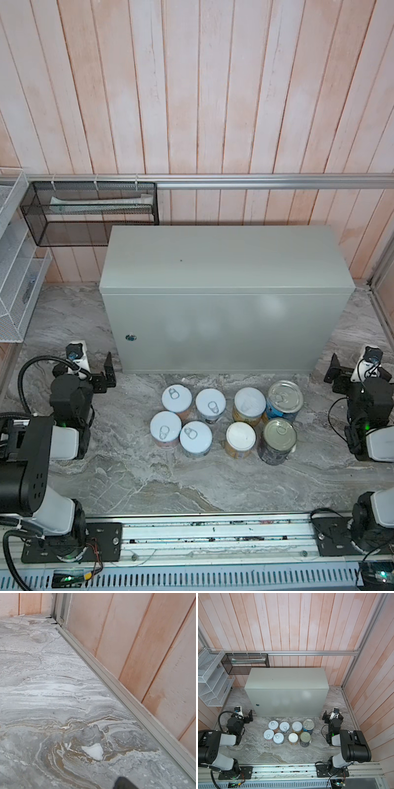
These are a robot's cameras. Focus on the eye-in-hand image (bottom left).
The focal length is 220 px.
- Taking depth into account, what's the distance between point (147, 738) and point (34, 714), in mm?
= 126
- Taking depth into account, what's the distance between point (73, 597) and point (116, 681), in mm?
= 209
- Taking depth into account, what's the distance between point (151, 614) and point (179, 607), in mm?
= 39
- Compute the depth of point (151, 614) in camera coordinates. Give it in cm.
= 36.1
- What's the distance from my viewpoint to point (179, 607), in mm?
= 330
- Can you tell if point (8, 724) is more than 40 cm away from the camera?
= nope
